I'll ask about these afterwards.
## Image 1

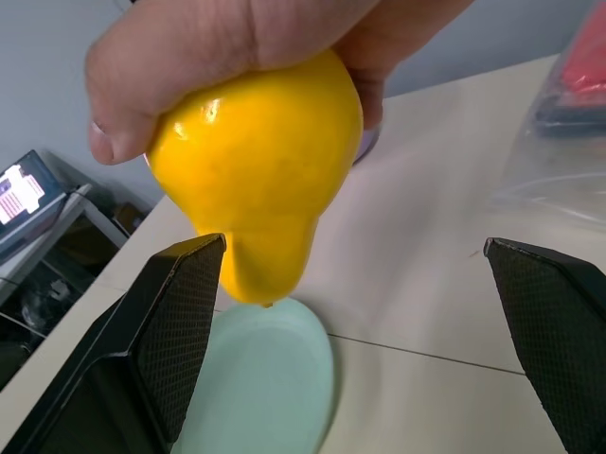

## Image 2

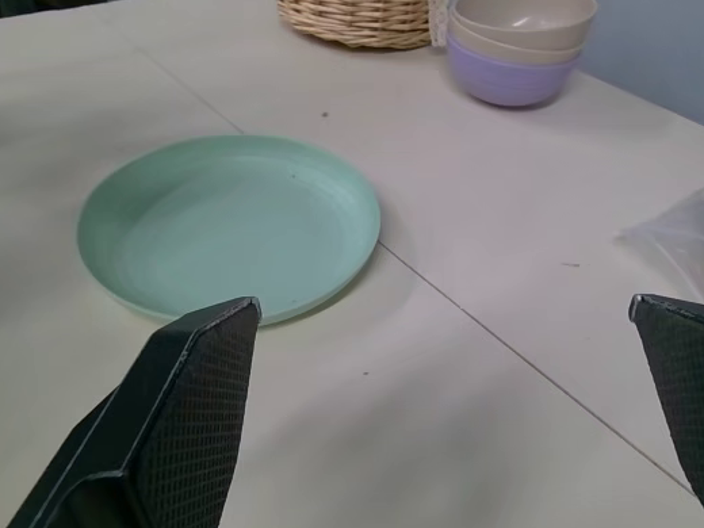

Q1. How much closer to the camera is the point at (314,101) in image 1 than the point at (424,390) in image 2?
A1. 201 millimeters

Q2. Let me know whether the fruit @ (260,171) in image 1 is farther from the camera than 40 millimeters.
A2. yes

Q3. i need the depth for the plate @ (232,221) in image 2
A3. 383 millimeters

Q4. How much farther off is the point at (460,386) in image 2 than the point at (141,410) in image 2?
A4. 231 millimeters

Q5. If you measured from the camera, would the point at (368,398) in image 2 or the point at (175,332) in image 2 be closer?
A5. the point at (175,332) in image 2

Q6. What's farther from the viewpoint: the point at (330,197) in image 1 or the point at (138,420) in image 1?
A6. the point at (330,197) in image 1

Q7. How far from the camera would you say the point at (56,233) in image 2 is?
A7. 360 millimeters

